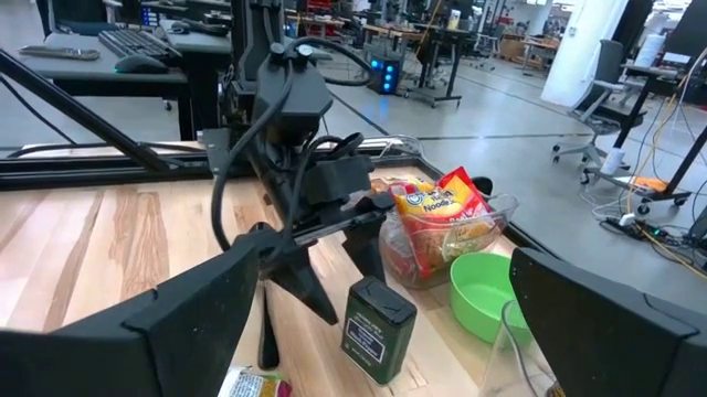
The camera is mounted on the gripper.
Estimate, in the real 3D scene, the distance from the point at (408, 35) to the point at (208, 347). Roughly is fine. -> The distance is about 5.31 m.
Can you tell me whether the bowl at (485, 297) or the tin at (377, 329) is closer to the camera? -> The tin, by the look of it.
How far off is the point at (408, 35) from whoever took this picture? Roughly is fine. -> I'd say 4.83 m.
What's the depth to the point at (220, 51)? Roughly is fine. -> Depth: 1.00 m.
What is the depth value of the point at (293, 332)? Roughly is fine. -> The depth is 0.36 m.
